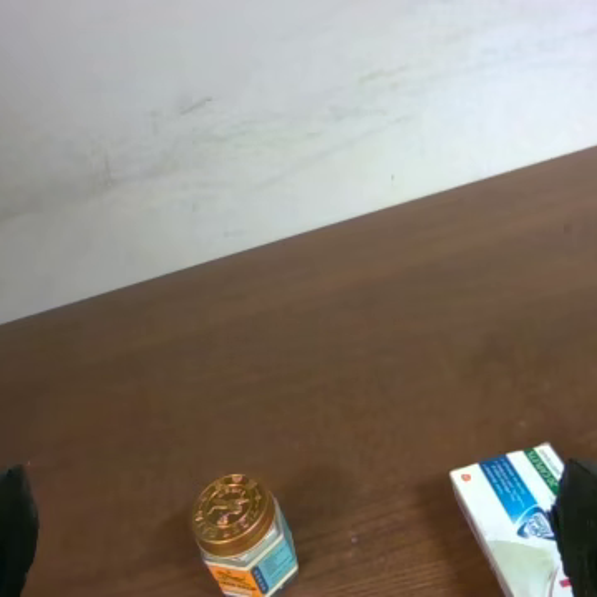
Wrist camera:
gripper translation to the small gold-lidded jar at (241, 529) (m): left by 0.03, down by 0.12 and forward by 0.10
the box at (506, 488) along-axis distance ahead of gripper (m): 0.11
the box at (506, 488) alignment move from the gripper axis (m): right by 0.10 and down by 0.11
